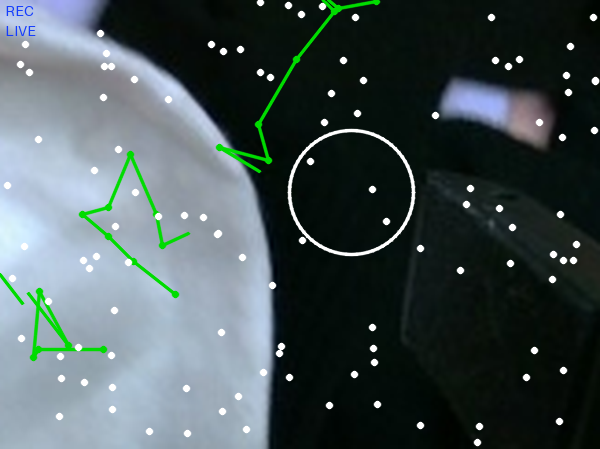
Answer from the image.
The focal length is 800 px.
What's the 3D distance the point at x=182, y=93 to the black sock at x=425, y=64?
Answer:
Just about 2.1 in.
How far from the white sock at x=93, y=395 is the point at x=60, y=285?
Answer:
Straight line: 0.8 in.
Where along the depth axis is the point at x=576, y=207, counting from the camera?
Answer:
Estimated at 6.5 in.
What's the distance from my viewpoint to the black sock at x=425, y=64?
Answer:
Roughly 6.2 in.
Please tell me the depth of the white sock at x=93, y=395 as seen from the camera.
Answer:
Its depth is about 5.5 in.
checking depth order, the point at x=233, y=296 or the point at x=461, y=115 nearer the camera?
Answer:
The point at x=233, y=296 is in front.
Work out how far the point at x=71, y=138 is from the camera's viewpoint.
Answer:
I'd say 5.5 in.
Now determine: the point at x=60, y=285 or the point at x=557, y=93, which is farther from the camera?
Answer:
That would be the point at x=557, y=93.
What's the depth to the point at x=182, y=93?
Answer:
Estimated at 5.0 in.
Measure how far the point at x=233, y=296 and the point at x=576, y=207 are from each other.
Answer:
roughly 2.7 in
